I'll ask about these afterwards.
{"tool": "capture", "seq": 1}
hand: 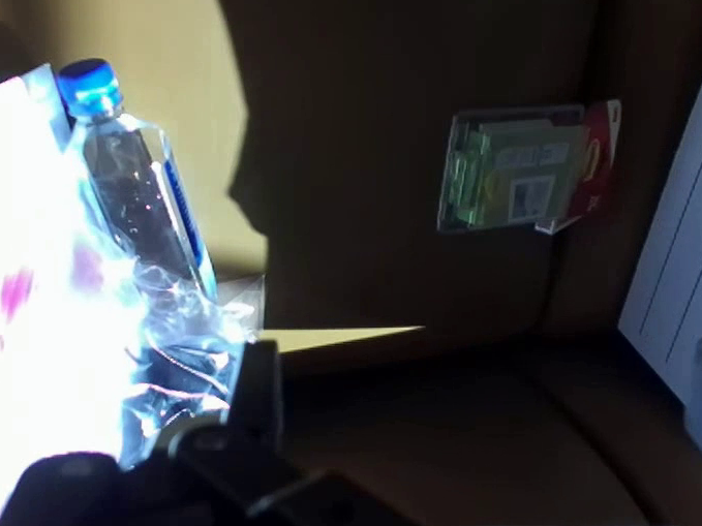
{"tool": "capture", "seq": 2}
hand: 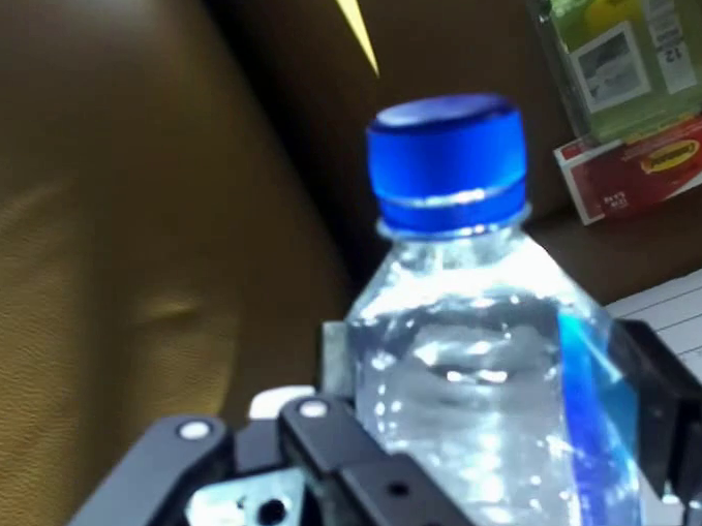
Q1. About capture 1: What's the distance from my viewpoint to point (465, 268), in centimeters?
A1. 63.7

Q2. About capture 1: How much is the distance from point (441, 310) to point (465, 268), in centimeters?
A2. 4.4

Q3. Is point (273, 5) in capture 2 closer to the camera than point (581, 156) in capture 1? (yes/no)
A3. yes

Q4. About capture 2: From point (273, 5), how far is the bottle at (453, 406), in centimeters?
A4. 40.8

